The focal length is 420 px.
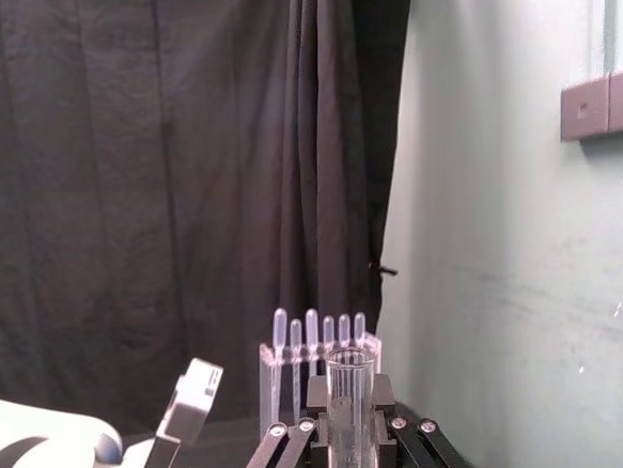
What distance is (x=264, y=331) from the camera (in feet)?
3.800

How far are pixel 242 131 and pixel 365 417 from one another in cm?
112.0

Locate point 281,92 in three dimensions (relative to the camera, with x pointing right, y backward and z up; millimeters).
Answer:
(-79, -1124, 376)

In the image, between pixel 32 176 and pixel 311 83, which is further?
pixel 32 176

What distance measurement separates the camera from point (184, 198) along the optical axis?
1182 mm

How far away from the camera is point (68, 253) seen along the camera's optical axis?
1.148 metres

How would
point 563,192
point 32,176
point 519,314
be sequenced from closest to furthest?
point 563,192
point 519,314
point 32,176

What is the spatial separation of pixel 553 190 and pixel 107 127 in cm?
109.2

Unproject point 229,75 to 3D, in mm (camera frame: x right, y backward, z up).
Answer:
(-229, -1183, 443)

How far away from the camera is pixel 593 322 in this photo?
709 mm

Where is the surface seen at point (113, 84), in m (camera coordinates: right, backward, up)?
(-0.530, -1.143, 0.400)

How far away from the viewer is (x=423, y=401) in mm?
1201

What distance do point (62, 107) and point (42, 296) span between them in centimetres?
50.9

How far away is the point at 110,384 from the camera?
1179mm

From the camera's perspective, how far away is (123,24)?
1.138m

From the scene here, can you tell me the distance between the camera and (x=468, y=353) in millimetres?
1021

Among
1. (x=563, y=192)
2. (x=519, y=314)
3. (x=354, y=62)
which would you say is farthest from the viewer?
(x=354, y=62)

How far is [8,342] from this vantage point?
3.731ft

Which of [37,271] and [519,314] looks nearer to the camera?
[519,314]

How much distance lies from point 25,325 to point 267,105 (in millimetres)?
886

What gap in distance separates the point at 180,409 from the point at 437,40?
1167 millimetres

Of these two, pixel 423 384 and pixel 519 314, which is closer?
pixel 519 314

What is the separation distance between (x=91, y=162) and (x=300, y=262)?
62.9cm
